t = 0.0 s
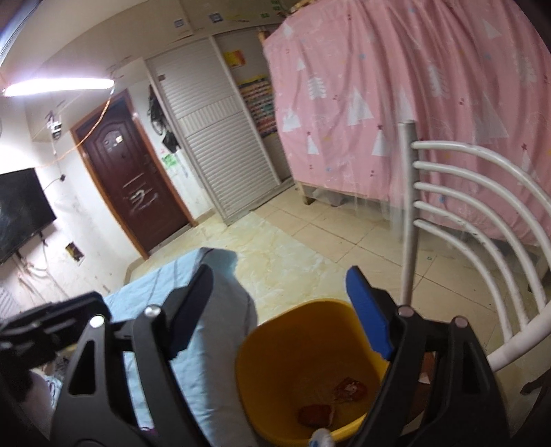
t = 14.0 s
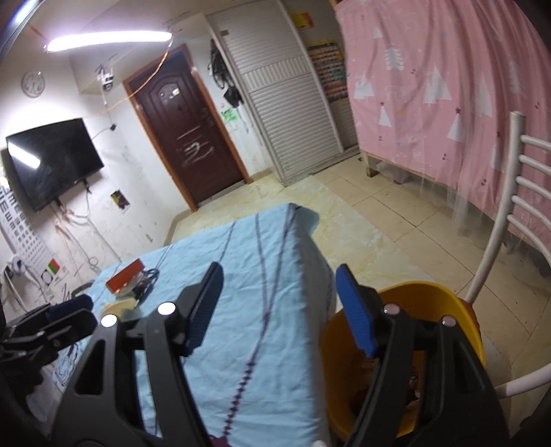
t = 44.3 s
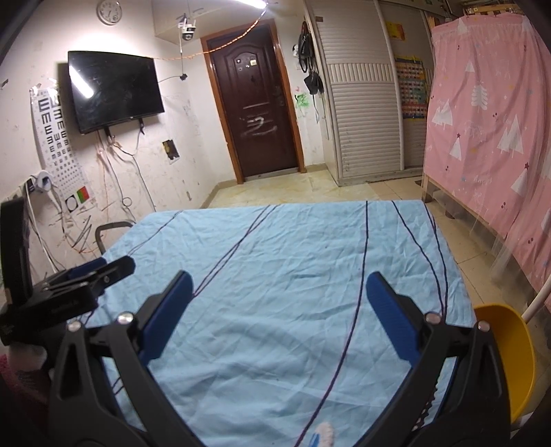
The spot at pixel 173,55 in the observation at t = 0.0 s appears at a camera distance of 4.8 feet.
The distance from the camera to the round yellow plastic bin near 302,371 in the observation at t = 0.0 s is 1.2 feet.
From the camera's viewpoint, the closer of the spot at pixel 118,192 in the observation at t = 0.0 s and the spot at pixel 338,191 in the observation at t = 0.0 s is the spot at pixel 338,191 in the observation at t = 0.0 s.
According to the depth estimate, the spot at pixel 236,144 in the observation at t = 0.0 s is 6.8 feet from the camera.
